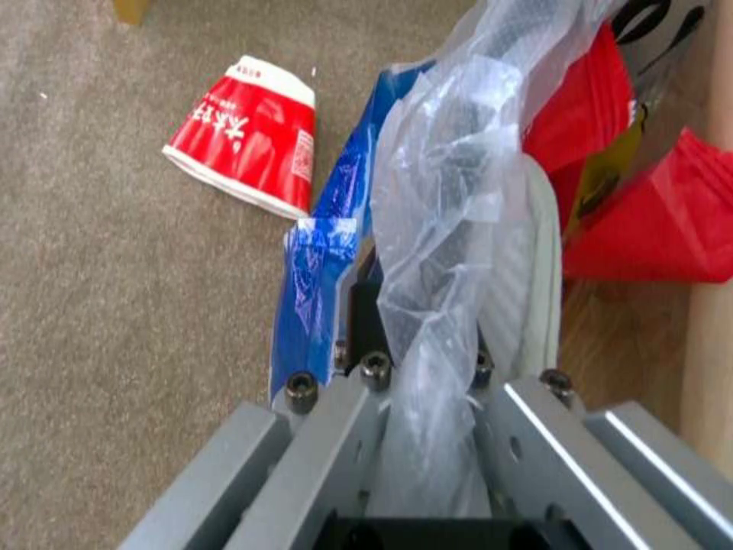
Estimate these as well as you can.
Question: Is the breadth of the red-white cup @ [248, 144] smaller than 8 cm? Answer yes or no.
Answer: No.

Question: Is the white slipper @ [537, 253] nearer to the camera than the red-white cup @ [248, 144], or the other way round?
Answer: white slipper

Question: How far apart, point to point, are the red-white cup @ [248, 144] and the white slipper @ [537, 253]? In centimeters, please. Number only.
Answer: 33.6

